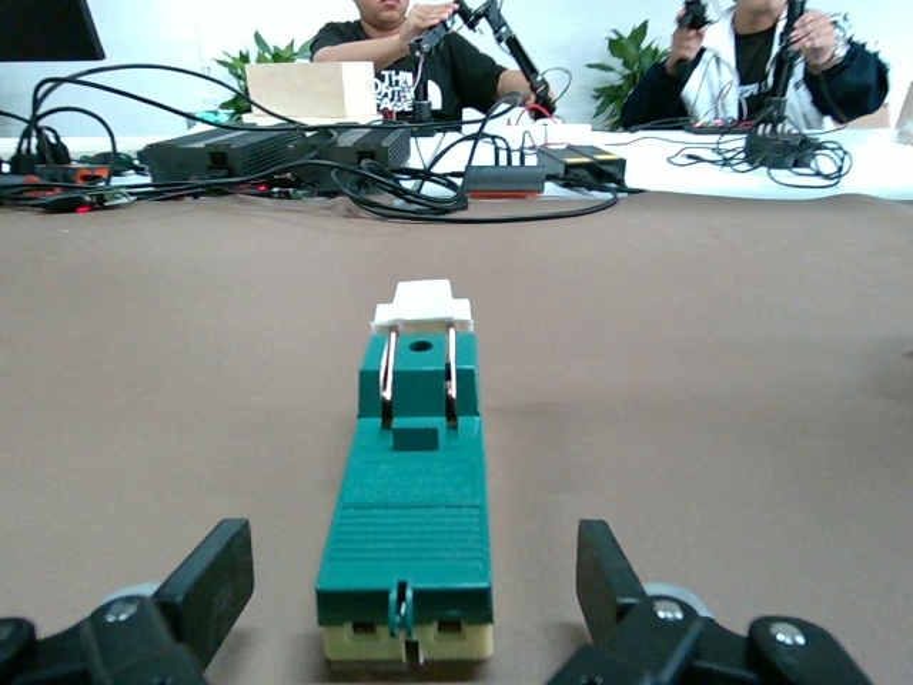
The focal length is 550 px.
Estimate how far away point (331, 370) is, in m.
0.285
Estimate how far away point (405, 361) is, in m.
0.193
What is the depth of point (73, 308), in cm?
36.0
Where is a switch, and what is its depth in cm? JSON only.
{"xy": [405, 528], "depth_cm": 14.8}
